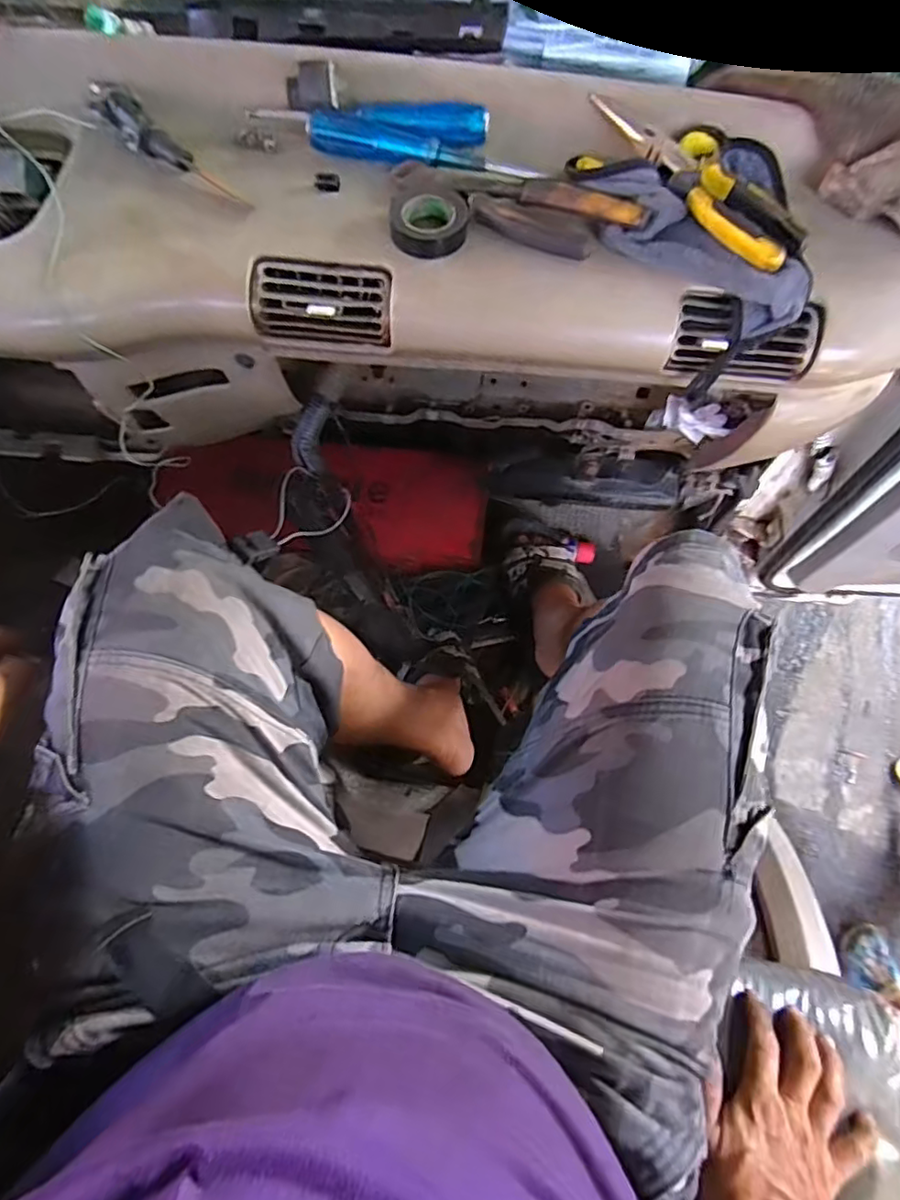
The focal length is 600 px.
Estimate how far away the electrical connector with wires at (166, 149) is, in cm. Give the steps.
Opposite edges: (105, 82), (241, 207)
Real size across the view ~ 14.8 cm
Size in the image = sqrt((241 - 105)**2 + (207 - 82)**2) = 185 px
Distance = focal length * real size / size in the image = 600 * 14.8 / 185 = 48.0 cm
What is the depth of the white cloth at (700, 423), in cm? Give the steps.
Opposite edges: (663, 416), (730, 428)
Real size across the view ~ 7.1 cm
Size in the image = sqrt((730 - 663)**2 + (428 - 416)**2) = 68 px
Distance = focal length * real size / size in the image = 600 * 7.1 / 68 = 62.6 cm
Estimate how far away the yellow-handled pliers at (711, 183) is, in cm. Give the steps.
Opposite edges: (600, 97), (755, 270)
Real size across the view ~ 17.6 cm
Size in the image = sqrt((755 - 600)**2 + (270 - 97)**2) = 232 px
Distance = focal length * real size / size in the image = 600 * 17.6 / 232 = 45.5 cm
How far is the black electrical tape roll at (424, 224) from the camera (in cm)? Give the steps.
Opposite edges: (388, 221), (470, 221)
Real size across the view ~ 6.3 cm
Size in the image = 470 - 388 = 82 px
Distance = focal length * real size / size in the image = 600 * 6.3 / 82 = 46.1 cm
